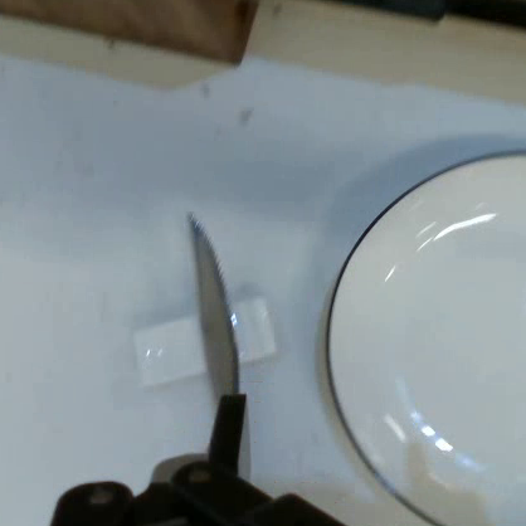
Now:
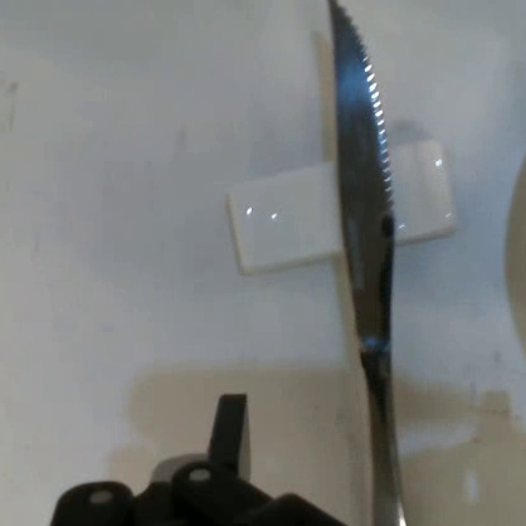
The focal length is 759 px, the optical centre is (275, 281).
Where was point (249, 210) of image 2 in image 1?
[147, 346]
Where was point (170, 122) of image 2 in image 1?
[95, 290]
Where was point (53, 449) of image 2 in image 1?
[18, 521]
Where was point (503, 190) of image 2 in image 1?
[310, 326]
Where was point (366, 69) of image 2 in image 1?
[215, 255]
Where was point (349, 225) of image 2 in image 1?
[209, 355]
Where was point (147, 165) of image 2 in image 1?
[80, 319]
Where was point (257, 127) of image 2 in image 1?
[152, 291]
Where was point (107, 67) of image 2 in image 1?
[52, 255]
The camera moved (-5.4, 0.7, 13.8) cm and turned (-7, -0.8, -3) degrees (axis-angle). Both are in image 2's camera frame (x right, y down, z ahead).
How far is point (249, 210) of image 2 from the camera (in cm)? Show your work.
Same point in image 1: (147, 346)
Lens distortion: small
Corrected for the turn = (147, 346) rotated by (7, 0.8, 3) degrees = (157, 247)
Disparity in x = 157 − 249 = -92 px
Pixels from centre = 157 − 275 = -118 px
Depth = (focal length × move right − pixels from centre × move ahead) ÷ disparity = (759 × (-5.4) − (-118) × 13.8) ÷ (-92) = (-4098.6 − (-1628.4)) ÷ (-92) = -2470.2 ÷ (-92) = 26.8 cm
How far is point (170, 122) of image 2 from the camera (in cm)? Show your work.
Same point in image 1: (95, 290)
Lens distortion: small
Corrected for the turn = (95, 290) rotated by (7, 0.8, 3) degrees = (107, 188)
Disparity in y = 188 − 122 = 66 px
Pixels from centre = 188 − 281 = -93 px
Depth = (focal length × move down − pixels from centre × move ahead) ÷ disparity = (759 × 0.7 − (-93) × 13.8) ÷ 66 = (531.3 − (-1283.4)) ÷ 66 = 1814.7 ÷ 66 = 27.5 cm
